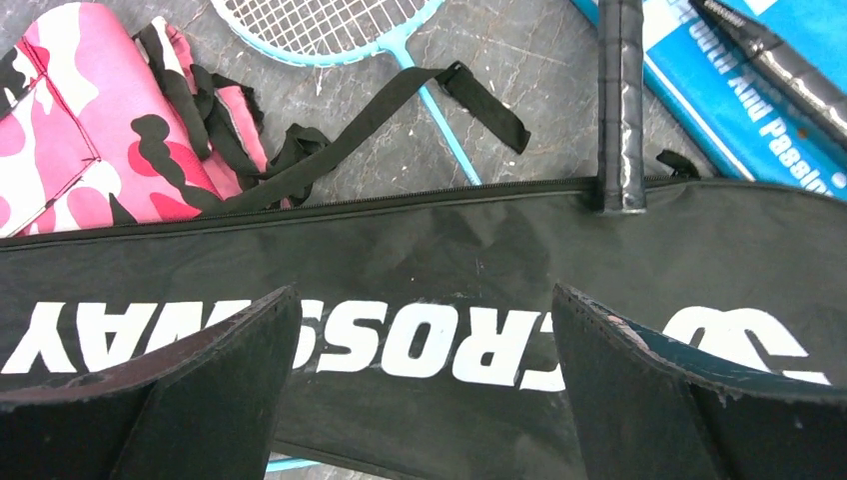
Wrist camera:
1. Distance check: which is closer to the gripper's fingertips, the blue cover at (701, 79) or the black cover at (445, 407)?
The black cover
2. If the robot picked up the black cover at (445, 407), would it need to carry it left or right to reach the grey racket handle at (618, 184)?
Right
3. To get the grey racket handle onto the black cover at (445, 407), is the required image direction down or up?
Down
